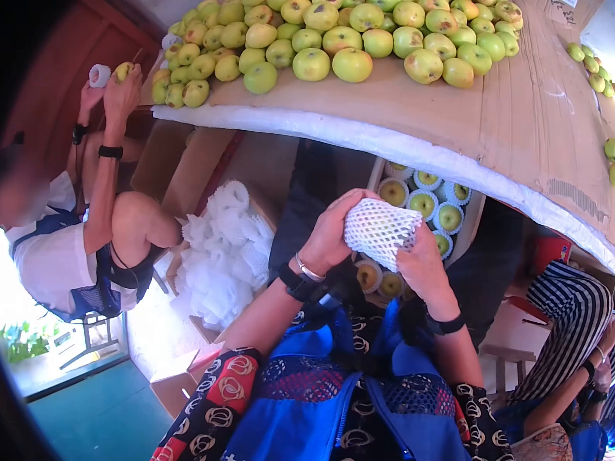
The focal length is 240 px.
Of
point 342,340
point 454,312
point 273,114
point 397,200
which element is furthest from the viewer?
point 397,200

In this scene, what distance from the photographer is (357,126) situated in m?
0.35

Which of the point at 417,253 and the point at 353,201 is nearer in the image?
the point at 417,253

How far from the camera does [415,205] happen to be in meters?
0.56

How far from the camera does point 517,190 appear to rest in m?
0.27

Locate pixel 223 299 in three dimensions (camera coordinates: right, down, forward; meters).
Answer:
(-0.210, 0.164, 0.540)

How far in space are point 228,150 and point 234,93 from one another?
1.595ft

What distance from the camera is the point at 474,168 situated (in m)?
0.30

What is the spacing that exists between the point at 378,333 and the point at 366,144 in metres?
0.29

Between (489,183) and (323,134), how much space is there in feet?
0.95

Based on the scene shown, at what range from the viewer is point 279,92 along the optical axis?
387mm

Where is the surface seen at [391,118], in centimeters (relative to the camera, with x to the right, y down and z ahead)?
(12.8, -18.1, 32.8)

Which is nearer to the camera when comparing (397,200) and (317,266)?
(317,266)

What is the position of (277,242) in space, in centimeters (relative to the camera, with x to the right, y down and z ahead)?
(-6.8, 2.6, 52.8)

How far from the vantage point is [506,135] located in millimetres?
274

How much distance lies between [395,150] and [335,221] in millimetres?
156

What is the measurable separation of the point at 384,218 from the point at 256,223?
0.35m

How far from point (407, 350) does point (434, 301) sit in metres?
0.08

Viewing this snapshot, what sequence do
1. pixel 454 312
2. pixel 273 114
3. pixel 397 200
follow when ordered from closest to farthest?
1. pixel 454 312
2. pixel 273 114
3. pixel 397 200

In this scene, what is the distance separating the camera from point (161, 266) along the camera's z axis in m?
0.99

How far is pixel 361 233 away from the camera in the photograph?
285mm

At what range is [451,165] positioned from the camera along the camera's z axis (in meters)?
0.31
